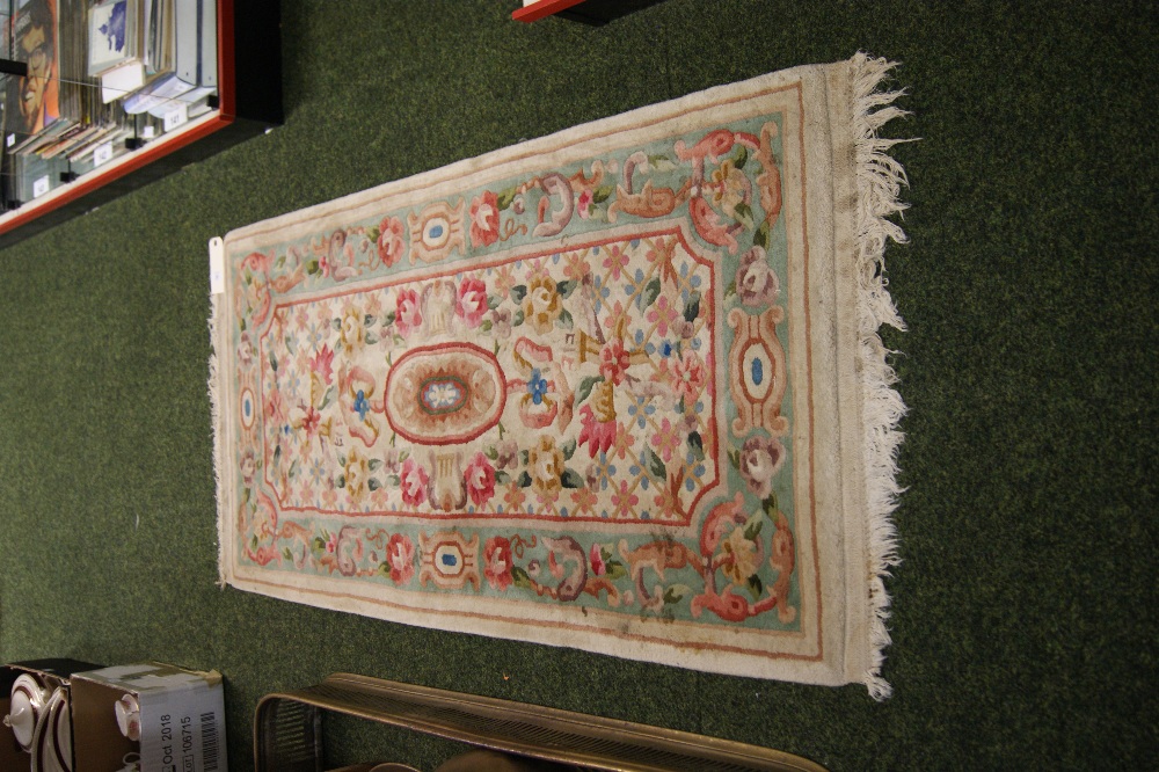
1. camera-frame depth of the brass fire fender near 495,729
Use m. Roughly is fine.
The camera is 2.2 metres from the brass fire fender near 495,729.
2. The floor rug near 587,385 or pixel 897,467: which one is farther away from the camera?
The floor rug near 587,385.
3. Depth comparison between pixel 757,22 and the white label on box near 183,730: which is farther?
My answer is the white label on box near 183,730.
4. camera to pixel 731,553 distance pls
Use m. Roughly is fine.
The depth is 2.0 metres.
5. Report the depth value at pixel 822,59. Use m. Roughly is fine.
The depth is 2.0 metres.
